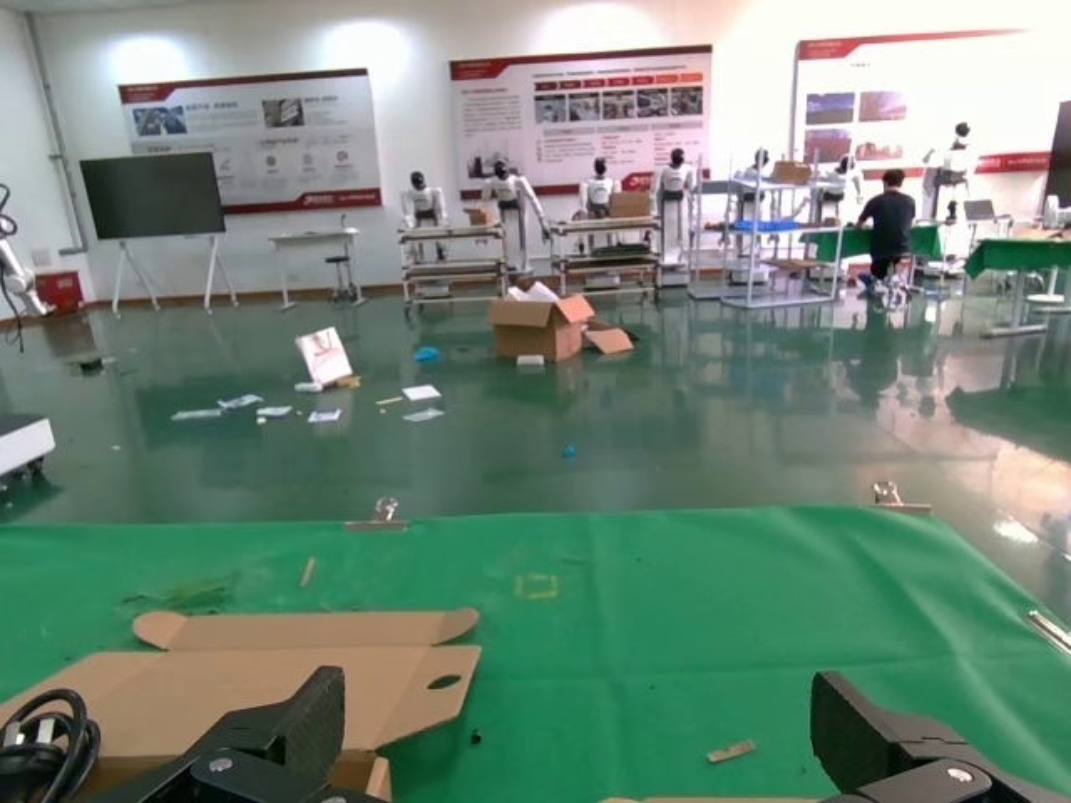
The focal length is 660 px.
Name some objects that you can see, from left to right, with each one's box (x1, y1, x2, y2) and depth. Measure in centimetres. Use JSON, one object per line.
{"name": "open brown cardboard box", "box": [0, 609, 480, 801], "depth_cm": 48.4}
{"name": "green covered table", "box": [0, 507, 1071, 803], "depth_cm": 53.0}
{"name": "coiled black cable", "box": [0, 689, 100, 803], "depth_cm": 36.5}
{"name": "white humanoid robot", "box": [0, 184, 49, 316], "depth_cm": 255.1}
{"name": "red box", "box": [37, 271, 84, 315], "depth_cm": 654.6}
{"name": "white humanoid robot", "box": [402, 171, 450, 261], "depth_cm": 676.5}
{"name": "white paper sheet", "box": [403, 385, 442, 402], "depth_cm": 385.1}
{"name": "white humanoid robot", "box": [482, 159, 551, 273], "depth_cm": 661.9}
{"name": "cardboard box with trash", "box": [489, 281, 631, 361], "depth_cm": 412.0}
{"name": "white humanoid robot", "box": [651, 147, 694, 284], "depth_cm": 646.0}
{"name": "green covered table", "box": [802, 224, 942, 261], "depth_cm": 546.0}
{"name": "white humanoid robot", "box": [815, 154, 863, 222], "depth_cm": 622.9}
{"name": "white humanoid robot", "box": [922, 122, 976, 224], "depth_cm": 586.6}
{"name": "green covered table", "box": [964, 239, 1071, 338], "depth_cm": 354.3}

